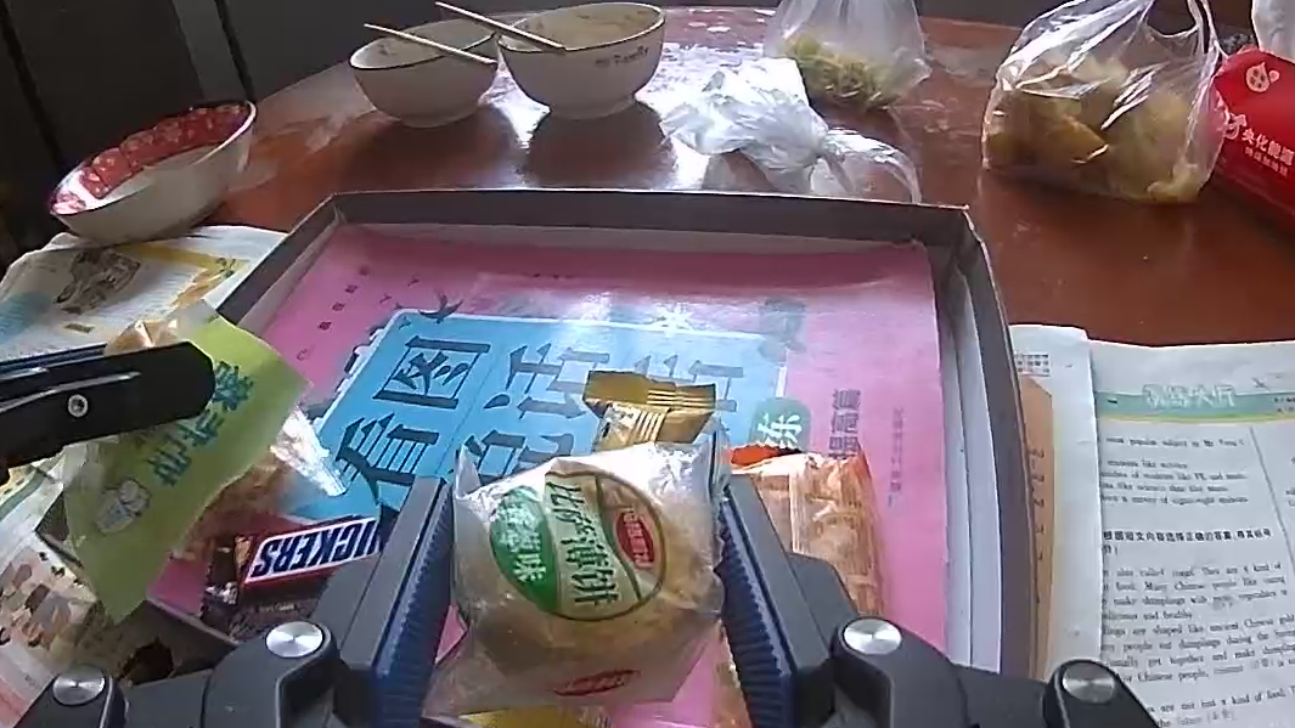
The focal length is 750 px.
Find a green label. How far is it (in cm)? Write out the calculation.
Position in the image: (578, 553)
Endpoints: (491, 547), (663, 547)
Size in the image = 663 - 491 = 172 px
Physical size ≈ 2.5 cm
Depth = focal length × physical size / size in the image = 750 × 2.5 / 172 = 10.9 cm
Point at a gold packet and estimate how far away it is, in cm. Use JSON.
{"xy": [638, 410], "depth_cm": 21.0}
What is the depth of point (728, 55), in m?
0.561
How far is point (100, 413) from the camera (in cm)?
14.9
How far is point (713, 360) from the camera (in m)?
0.268
